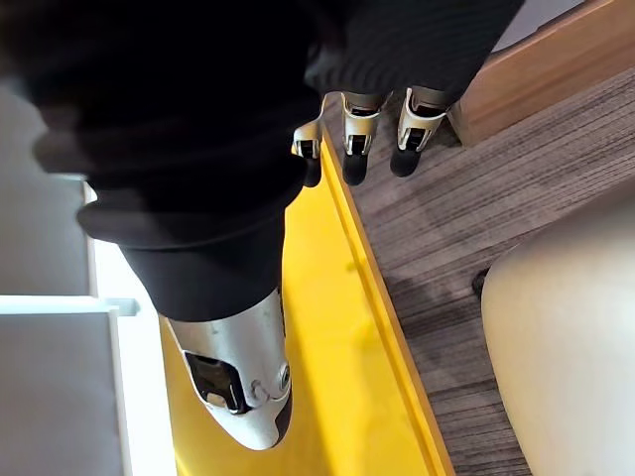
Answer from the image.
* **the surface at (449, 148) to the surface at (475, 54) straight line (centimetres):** 64
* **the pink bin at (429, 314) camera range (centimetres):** Not visible
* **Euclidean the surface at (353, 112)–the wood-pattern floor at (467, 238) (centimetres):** 50
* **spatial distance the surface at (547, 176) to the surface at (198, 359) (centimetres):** 66
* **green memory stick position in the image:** Not in view
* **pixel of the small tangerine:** Not visible
